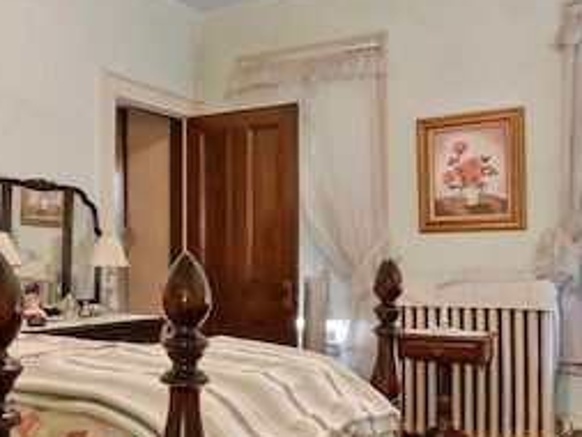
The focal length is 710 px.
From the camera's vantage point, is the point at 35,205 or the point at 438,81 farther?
the point at 438,81

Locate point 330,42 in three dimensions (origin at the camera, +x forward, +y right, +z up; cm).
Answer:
(495, 21, 115)

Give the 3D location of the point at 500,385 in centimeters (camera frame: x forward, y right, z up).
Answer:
(434, 113, -95)

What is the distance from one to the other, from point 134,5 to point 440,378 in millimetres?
2993

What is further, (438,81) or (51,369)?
(438,81)

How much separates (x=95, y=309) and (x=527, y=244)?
249 cm

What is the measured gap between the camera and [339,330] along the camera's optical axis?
190 inches

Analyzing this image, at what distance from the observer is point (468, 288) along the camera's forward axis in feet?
14.6

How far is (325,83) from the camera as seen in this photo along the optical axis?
4.96 metres

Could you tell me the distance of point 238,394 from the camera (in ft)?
5.02

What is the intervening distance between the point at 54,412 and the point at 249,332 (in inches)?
133

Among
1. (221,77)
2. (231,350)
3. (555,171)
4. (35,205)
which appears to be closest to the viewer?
(231,350)

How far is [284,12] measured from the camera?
16.7ft

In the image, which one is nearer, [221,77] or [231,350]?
[231,350]

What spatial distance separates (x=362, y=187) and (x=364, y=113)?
0.47 metres

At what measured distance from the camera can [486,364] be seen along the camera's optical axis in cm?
425

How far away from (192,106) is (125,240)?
3.62 ft

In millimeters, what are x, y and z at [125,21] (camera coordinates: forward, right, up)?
(4538, -1077, 1265)

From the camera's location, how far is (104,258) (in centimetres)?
384

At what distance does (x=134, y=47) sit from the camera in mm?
4620

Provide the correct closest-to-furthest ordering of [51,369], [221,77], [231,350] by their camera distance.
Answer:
1. [51,369]
2. [231,350]
3. [221,77]

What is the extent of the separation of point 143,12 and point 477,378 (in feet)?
10.1

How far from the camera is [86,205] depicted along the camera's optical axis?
4107mm
